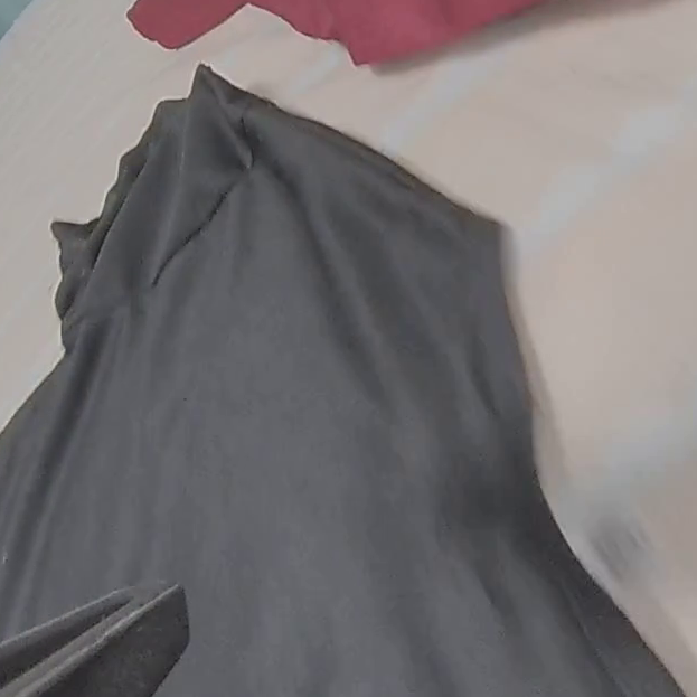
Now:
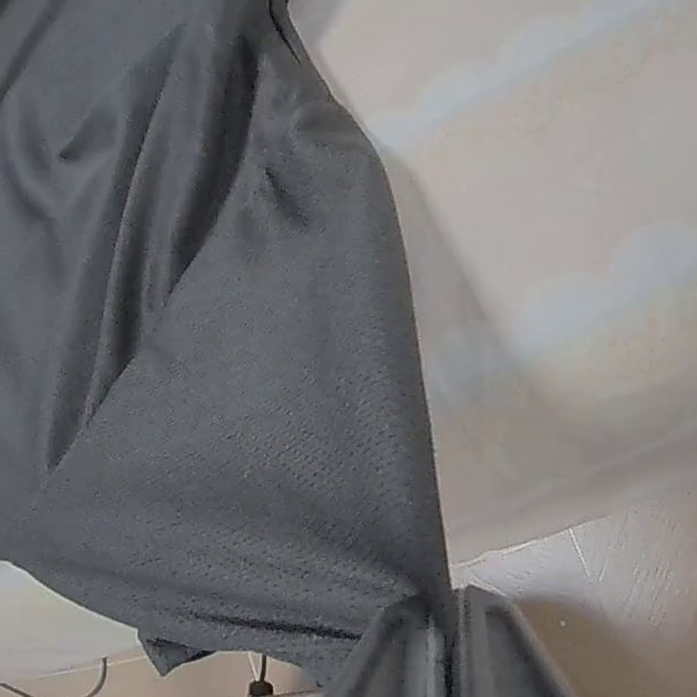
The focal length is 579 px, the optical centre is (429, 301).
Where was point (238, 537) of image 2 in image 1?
out of view
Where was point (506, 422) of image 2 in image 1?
out of view
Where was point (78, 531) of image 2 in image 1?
out of view
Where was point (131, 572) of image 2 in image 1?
out of view
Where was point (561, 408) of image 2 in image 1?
out of view
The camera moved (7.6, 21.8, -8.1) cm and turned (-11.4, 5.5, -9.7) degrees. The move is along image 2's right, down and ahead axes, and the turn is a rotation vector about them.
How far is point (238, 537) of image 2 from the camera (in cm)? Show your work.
In image 1: out of view, so can't triangulate
Estimated depth ≈ 14.3 cm
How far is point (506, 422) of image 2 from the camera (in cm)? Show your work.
In image 1: out of view, so can't triangulate
Estimated depth ≈ 15.5 cm
